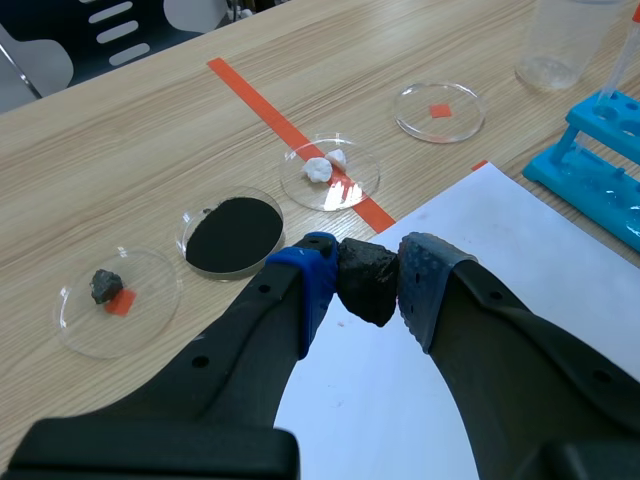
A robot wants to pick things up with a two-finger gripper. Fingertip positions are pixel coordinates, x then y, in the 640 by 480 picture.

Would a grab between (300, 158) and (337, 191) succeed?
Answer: Yes

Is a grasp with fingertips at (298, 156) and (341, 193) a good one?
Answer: Yes

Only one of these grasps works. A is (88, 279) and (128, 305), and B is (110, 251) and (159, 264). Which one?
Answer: A

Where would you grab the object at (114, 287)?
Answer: [[85, 282], [133, 302]]

